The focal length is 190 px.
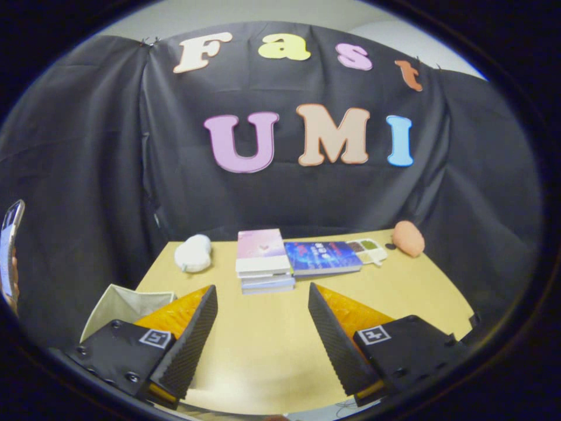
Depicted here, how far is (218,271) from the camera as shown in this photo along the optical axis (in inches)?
24.75

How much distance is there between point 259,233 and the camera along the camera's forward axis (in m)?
0.721

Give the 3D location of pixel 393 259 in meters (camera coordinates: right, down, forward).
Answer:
(0.462, 0.219, 0.657)

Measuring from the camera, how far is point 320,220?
0.940 metres

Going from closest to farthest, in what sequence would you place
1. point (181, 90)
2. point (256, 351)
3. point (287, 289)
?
1. point (256, 351)
2. point (287, 289)
3. point (181, 90)

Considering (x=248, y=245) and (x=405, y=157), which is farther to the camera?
(x=405, y=157)

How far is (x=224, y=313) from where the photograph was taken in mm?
443

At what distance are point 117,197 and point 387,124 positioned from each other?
128.8 centimetres

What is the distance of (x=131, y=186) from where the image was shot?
0.650 meters

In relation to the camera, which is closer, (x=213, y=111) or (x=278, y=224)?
(x=213, y=111)

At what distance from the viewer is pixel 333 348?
0.077 metres

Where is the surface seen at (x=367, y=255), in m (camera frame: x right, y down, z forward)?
(0.341, 0.196, 0.669)

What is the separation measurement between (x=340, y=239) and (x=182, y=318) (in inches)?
32.55

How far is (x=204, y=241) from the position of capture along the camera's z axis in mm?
684

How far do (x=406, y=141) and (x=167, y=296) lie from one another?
3.938ft

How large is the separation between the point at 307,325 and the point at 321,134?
32.27 inches

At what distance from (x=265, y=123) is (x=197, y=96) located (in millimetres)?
357

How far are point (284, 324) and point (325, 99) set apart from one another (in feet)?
3.211

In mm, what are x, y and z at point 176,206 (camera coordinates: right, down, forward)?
(-507, -26, 845)

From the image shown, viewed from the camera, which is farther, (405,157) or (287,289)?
(405,157)

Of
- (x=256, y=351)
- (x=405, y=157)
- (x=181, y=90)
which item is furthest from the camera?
(x=405, y=157)

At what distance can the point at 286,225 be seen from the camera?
945 mm

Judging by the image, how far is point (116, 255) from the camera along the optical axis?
542mm
